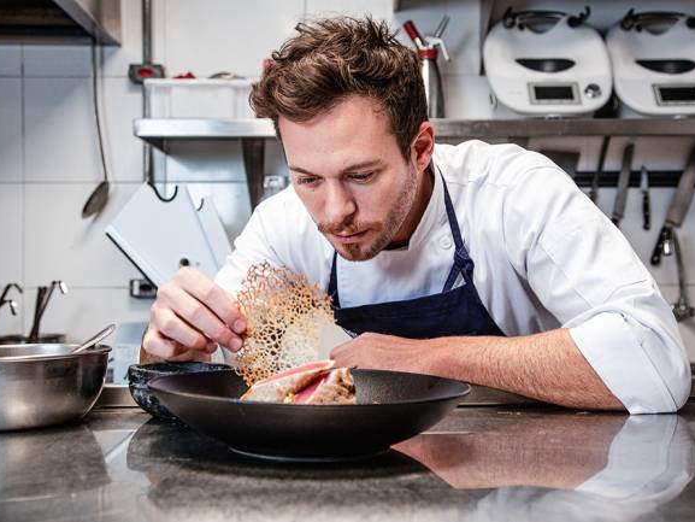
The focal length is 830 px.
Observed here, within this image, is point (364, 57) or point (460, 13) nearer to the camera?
point (364, 57)

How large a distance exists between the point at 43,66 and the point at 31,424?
2.13 m

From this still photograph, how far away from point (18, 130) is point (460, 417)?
2273 millimetres

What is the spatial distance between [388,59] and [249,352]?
1.94ft

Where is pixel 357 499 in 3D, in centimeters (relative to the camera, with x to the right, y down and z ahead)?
(1, 22, 77)

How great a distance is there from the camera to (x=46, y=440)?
1.05 metres

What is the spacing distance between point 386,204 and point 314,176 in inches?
5.3

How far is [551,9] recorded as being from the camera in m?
2.97

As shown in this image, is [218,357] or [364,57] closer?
[364,57]

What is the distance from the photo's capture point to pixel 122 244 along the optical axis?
8.71ft

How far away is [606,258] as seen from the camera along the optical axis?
1.44 metres

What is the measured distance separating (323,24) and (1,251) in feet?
6.03

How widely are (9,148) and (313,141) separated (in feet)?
6.41

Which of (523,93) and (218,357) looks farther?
(523,93)

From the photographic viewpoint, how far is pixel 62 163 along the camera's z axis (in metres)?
2.93

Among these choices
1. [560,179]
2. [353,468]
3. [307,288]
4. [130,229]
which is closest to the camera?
[353,468]

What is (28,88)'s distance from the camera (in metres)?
2.93

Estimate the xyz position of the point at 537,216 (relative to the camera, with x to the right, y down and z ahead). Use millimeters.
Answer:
(349, -82, 1528)

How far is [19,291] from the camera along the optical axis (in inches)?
114

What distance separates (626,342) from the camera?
130 cm

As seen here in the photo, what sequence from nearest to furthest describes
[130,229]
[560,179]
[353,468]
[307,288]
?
[353,468] < [307,288] < [560,179] < [130,229]

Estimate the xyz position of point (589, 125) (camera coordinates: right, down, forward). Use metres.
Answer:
(0.75, -0.42, 2.58)

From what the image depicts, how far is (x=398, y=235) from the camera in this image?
66.3 inches
